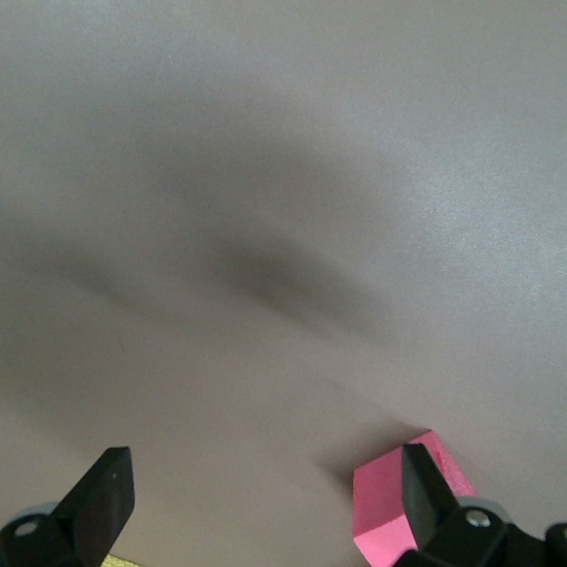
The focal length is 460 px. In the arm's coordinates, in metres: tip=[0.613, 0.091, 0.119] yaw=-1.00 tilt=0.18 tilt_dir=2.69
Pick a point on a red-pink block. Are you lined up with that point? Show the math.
Red-pink block: pixel (379, 501)
Where the gripper would land: (308, 341)
Offset right in the image ≈ 0.044 m
Offset up in the image ≈ -0.081 m
Image right, in the arm's axes = (cos(yaw), sin(yaw)) = (cos(-1.00), sin(-1.00)) = (0.540, -0.841)
Image up, in the arm's axes = (-sin(yaw), cos(yaw)) = (0.841, 0.540)
Move = offset right × image right + offset up × image up = 0.044 × (0.540, -0.841) + (-0.081) × (0.841, 0.540) = (-0.044, -0.081) m
New position = tip + move = (0.613, 0.091) + (-0.044, -0.081) = (0.569, 0.010) m
Distance to move = √((-0.044)² + (-0.081)²) = 0.092 m
Lined up (within 0.02 m)? 0.092 ≥ 0.02, so no
